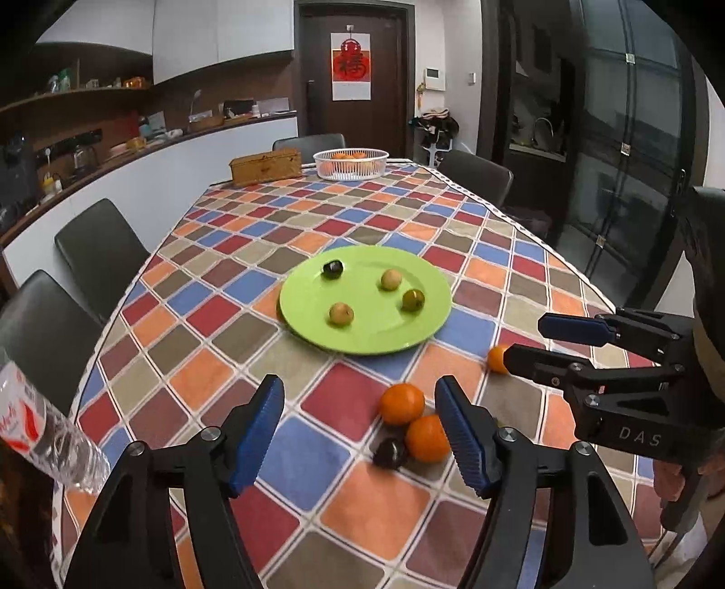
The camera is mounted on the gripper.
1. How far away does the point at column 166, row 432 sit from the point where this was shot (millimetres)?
213 millimetres
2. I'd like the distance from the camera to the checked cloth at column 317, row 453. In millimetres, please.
213 millimetres
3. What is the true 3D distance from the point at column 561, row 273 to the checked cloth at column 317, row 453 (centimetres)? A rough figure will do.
51 centimetres
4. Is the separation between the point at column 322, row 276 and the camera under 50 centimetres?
yes
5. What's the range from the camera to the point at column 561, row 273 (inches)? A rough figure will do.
17 inches
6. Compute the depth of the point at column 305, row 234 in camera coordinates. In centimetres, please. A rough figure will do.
52 centimetres
